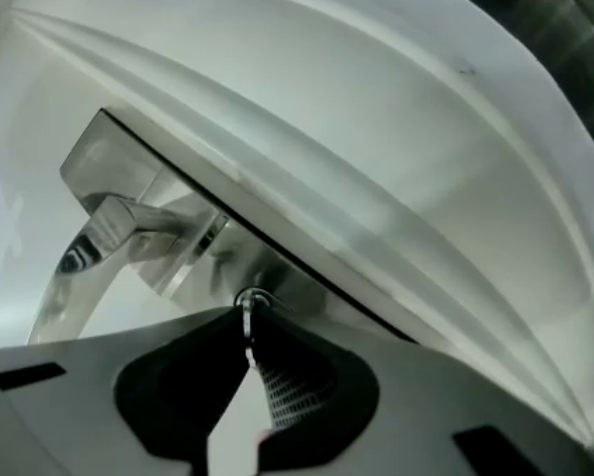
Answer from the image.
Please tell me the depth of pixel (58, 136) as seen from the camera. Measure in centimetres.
That's 10.7 cm.

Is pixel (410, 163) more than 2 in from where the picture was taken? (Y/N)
Y

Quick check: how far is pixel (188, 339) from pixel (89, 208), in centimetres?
Just about 13.1 cm.

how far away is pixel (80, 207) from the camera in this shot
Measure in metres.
Roughly 0.113 m.

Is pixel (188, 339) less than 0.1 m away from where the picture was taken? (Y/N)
Y

